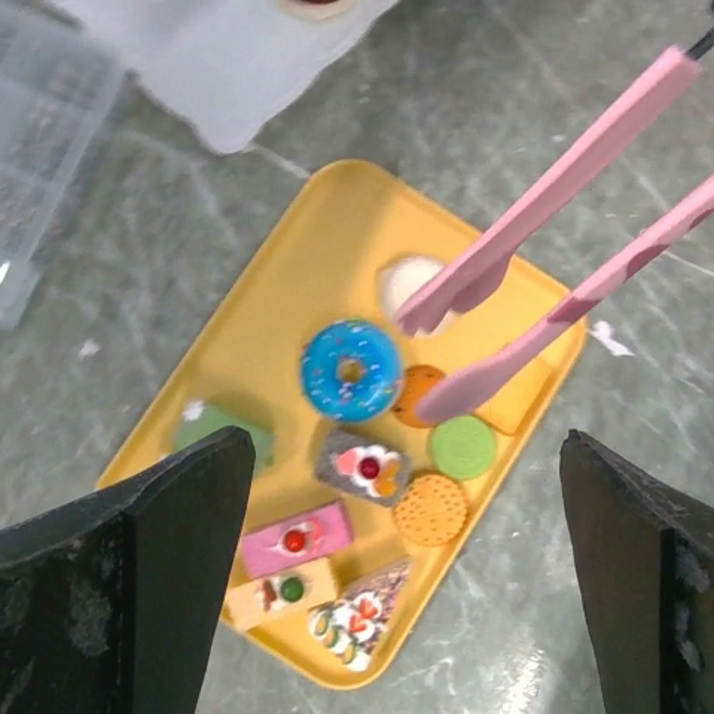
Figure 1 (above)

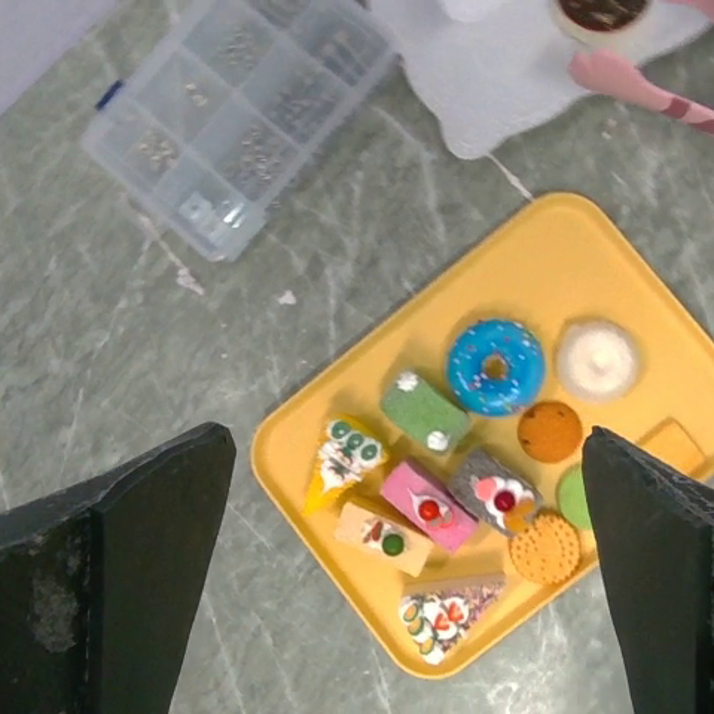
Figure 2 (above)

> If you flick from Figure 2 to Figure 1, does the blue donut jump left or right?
Left.
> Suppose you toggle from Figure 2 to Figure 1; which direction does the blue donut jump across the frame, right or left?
Left.
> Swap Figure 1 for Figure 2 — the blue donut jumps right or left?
Right.
